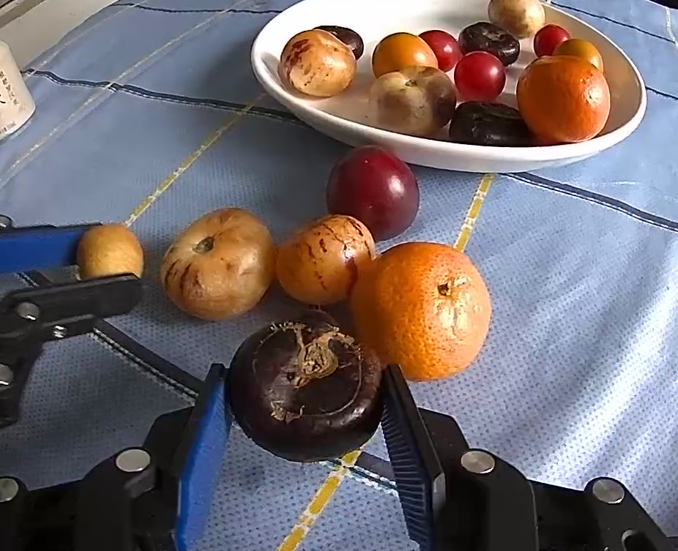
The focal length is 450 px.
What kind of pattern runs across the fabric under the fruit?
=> It has crossing lines, some dark and some yellow.
Depth estimate for the spot at pixel (x=635, y=415), please. Use a full sentence.
=> The camera depth at the spot at pixel (x=635, y=415) is 14.1 centimetres.
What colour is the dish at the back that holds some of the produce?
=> The dish is white.
What's the depth of the spot at pixel (x=76, y=380) in this frame? Use a full sentence.
=> From the lens, the spot at pixel (x=76, y=380) is about 16.4 centimetres away.
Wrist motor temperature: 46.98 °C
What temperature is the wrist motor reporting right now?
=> The wrist motor is reporting 46.98 °C.
Which one is closer to the lens, the spot at pixel (x=589, y=264) or the dark fruit at pixel (x=307, y=394), in this image? Use a full sentence.
=> When the spot at pixel (x=589, y=264) and the dark fruit at pixel (x=307, y=394) are compared by distance to the camera, the closer is the dark fruit at pixel (x=307, y=394).
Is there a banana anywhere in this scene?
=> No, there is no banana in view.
